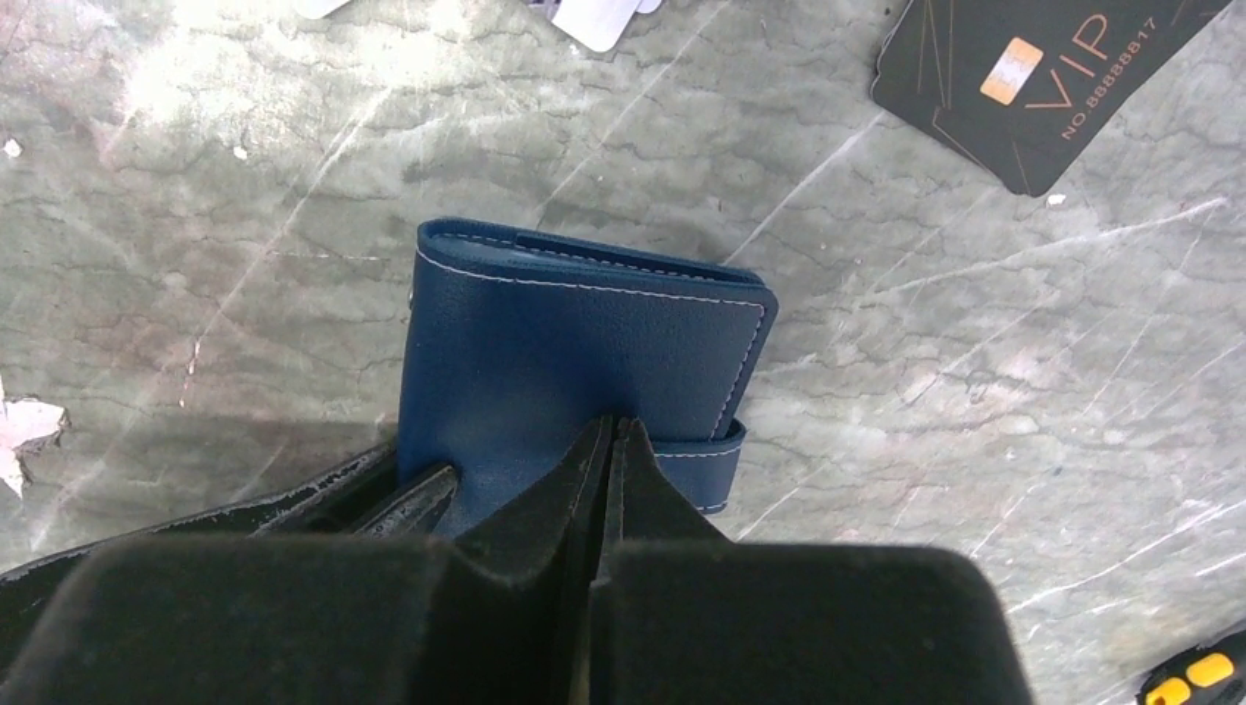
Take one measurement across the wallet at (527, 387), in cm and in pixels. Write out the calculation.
Actual size ≈ 7.8 cm
Endpoints: (404, 369), (737, 420)
Size in pixels = √((737 − 404)² + (420 − 369)²) = 337 px
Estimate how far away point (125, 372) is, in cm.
13.7
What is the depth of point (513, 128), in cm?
12.0
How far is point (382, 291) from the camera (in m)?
0.135
